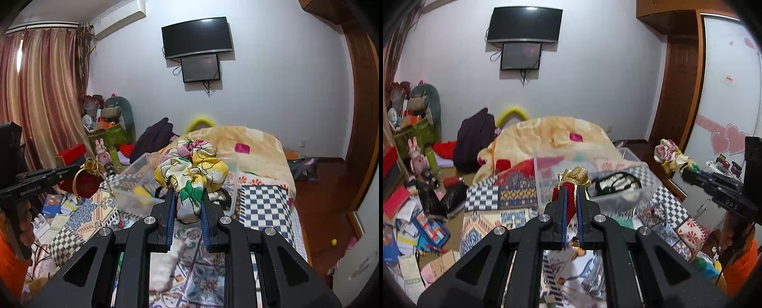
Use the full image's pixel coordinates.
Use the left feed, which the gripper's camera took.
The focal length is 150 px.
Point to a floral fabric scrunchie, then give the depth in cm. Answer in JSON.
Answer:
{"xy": [192, 166], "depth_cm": 13.1}

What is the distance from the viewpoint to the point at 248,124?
151.6cm

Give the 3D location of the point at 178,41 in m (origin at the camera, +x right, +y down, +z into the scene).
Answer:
(-0.073, -1.248, 1.218)

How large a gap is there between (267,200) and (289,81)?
157.5cm

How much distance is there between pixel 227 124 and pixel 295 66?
3.652 feet

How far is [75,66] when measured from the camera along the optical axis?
4.464 ft

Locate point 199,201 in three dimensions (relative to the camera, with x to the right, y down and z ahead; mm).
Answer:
(10, 32, 99)

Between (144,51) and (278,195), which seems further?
(144,51)

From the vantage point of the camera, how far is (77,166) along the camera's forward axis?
7.38 inches

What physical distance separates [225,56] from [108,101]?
1.615m

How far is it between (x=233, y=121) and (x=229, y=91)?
34.5 centimetres

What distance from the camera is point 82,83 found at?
62.84 inches

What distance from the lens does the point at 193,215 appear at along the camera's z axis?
97mm

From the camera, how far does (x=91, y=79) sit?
1.750m

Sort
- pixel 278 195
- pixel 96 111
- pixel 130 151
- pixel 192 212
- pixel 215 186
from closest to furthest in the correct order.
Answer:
pixel 192 212 → pixel 215 186 → pixel 278 195 → pixel 130 151 → pixel 96 111

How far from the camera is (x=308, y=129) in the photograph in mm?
1280

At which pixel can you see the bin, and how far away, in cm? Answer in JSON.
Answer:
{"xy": [133, 183], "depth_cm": 35.6}

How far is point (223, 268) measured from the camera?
0.564 feet

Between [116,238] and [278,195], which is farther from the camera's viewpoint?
[278,195]
